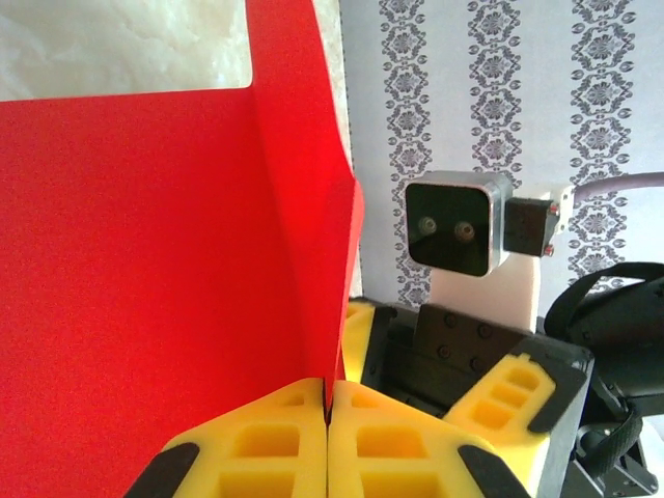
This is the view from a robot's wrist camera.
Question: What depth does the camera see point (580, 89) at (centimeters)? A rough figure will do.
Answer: 56

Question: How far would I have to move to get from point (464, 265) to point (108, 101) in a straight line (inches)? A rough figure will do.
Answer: 8

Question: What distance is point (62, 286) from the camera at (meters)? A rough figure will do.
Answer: 0.17

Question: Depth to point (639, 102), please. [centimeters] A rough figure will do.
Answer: 53

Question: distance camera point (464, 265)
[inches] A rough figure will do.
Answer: 7

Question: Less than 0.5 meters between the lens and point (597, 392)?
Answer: Yes

